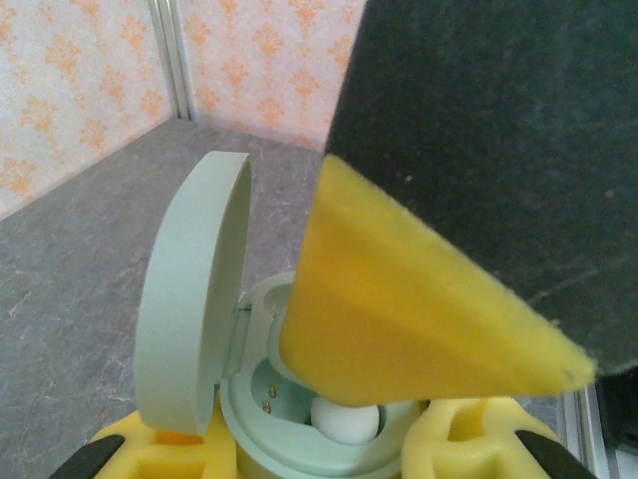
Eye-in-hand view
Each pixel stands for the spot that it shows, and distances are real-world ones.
Measure the straight-line distance from point (x=31, y=41) to point (x=105, y=321). Round it.
Answer: Just about 40 cm.
Estimate how far from the lens point (x=278, y=221) is. Round it.
Answer: Estimated at 55 cm.
which one closer to camera, point (x=251, y=143) or point (x=234, y=345)?
Answer: Point (x=234, y=345) is closest.
Could you work out the distance between point (x=251, y=143) and point (x=234, y=345)? Round it.
Answer: Somewhere around 68 cm.
